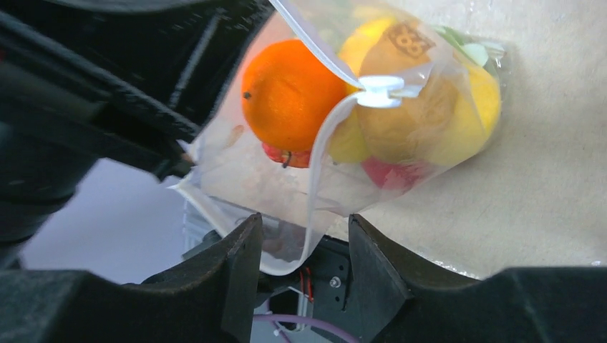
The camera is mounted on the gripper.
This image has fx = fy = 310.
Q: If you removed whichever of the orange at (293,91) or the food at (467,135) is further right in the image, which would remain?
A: the orange
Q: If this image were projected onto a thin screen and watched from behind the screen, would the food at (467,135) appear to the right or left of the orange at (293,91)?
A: left
